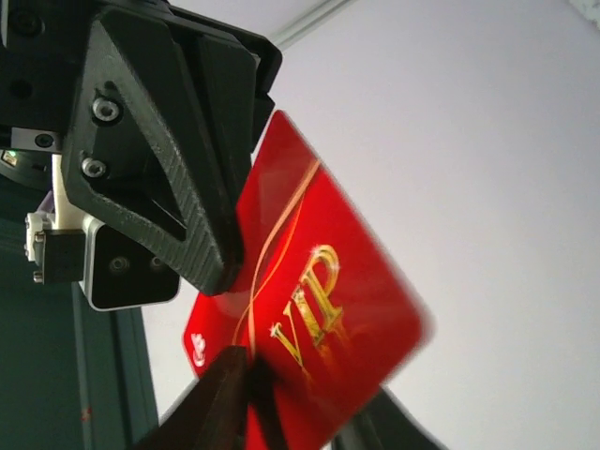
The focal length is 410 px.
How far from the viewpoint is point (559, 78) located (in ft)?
2.067

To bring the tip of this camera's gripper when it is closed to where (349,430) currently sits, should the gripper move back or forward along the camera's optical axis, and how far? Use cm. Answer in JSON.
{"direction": "back", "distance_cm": 2.7}

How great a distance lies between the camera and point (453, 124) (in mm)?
676

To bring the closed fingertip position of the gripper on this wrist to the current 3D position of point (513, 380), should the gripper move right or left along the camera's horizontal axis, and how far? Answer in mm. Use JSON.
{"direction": "right", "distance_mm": 282}

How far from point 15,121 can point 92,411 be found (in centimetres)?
148.8

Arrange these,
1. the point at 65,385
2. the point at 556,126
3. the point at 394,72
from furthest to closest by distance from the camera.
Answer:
the point at 65,385 → the point at 394,72 → the point at 556,126

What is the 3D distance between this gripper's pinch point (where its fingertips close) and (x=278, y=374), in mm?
17

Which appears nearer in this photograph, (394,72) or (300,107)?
(394,72)

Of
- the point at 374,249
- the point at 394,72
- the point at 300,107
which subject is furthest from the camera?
the point at 300,107

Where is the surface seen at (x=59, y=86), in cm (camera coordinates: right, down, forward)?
(-7.8, -4.5, 12.7)

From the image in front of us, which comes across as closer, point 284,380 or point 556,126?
point 284,380

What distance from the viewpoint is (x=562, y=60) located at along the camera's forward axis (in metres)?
0.636

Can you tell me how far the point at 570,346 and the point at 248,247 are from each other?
582mm

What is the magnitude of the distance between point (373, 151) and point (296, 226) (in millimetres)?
670

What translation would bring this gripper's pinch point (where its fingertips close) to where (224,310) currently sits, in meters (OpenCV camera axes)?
(-0.016, -0.013, 0.003)

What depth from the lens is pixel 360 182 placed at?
0.715m

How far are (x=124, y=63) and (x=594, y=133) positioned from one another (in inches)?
26.69

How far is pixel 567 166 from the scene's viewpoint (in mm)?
590

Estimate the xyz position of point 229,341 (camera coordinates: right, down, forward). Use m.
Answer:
(-0.017, 0.028, 0.096)

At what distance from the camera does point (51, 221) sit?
0.173 metres

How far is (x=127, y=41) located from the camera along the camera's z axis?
4.01 inches

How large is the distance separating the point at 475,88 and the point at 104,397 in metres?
1.390

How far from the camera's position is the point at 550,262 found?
0.563 metres

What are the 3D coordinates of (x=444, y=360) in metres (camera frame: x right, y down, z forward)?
(0.204, 0.191, 0.580)

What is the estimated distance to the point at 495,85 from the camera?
667 millimetres

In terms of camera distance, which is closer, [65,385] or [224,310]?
[224,310]

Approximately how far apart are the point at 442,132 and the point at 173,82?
64.6 centimetres
